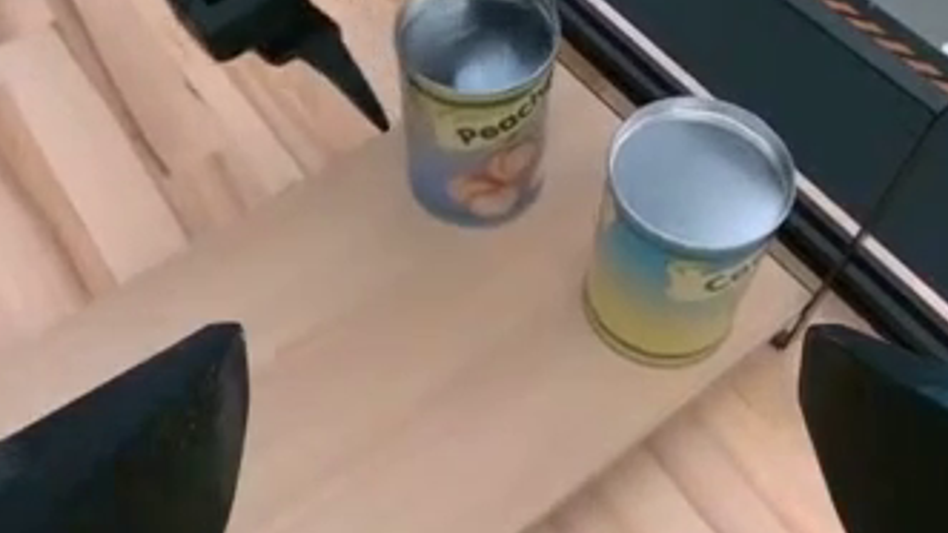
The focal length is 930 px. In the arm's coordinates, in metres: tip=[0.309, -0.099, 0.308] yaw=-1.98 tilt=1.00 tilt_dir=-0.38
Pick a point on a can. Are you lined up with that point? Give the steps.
Can: pixel (703, 167)
Spot straight below the gripper: below the picture
Gap right in the picture ≈ 0.075 m
Gap up in the picture ≈ 0.163 m
Picture right, in the arm's axes = (cos(yaw), sin(yaw)) = (cos(-1.98), sin(-1.98)) = (-0.398, -0.917)
Picture up, in the arm's axes = (-sin(yaw), cos(yaw)) = (0.917, -0.398)
Move = gap right · picture right + gap up · picture up = 0.075 · (-0.398, -0.917) + 0.163 · (0.917, -0.398) = (0.120, -0.134) m
New position = tip + move = (0.309, -0.099) + (0.120, -0.134) = (0.429, -0.233) m
Length of the move = √(0.120² + (-0.134)²) = 0.180 m
Lined up (within 0.02 m)? 0.180 ≥ 0.02, so no
